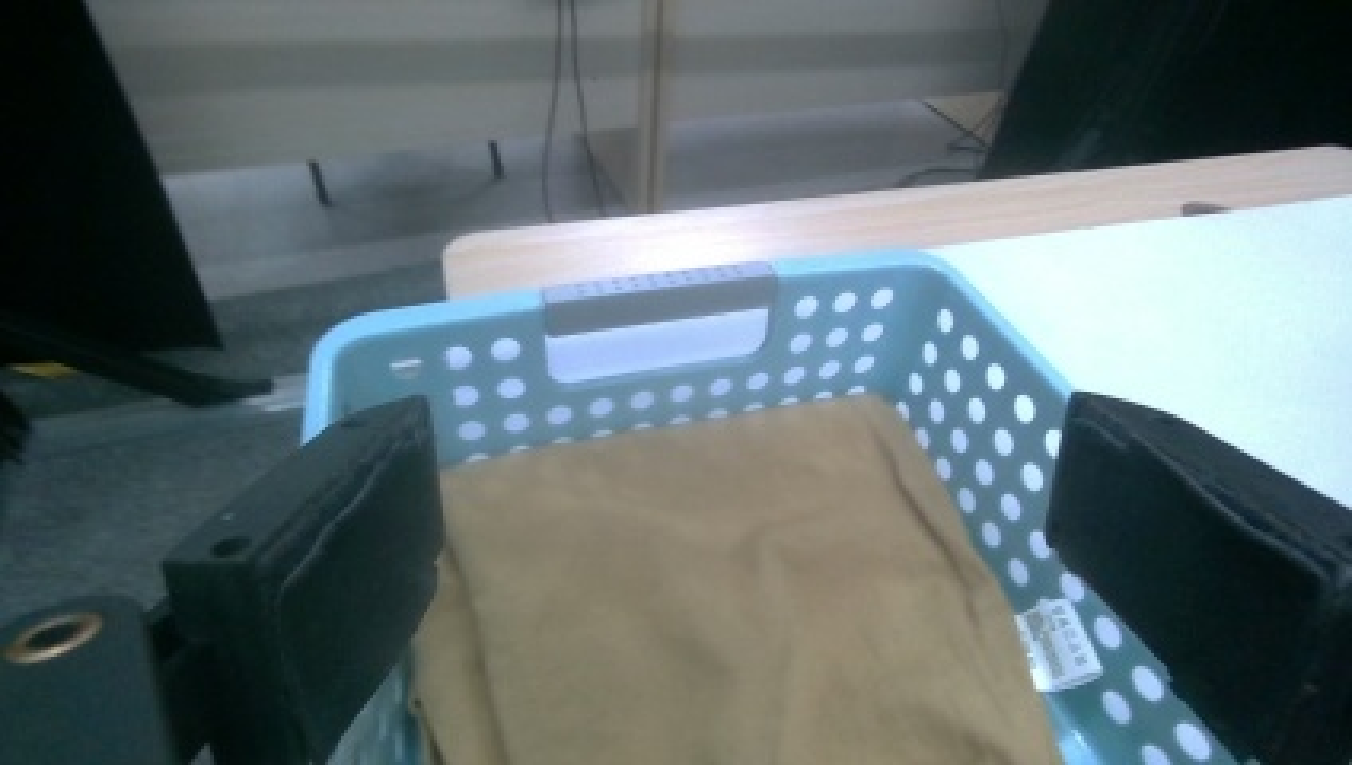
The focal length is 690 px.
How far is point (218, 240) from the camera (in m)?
1.431
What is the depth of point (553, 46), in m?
1.263
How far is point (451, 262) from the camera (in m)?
0.403
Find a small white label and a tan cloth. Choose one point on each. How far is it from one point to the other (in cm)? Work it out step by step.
Small white label: at (1063, 661), depth ≈ 19.5 cm
Tan cloth: at (719, 600), depth ≈ 21.1 cm
Offset in the image plane ≈ 9.7 cm
Depth offset = 21.1 - 19.5 = 1.6 cm
Distance = √(offset in the image plane² + depth offset²) = √(9.7² + 1.6²) = 9.8 cm
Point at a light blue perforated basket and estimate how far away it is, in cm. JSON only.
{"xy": [578, 361], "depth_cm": 25.0}
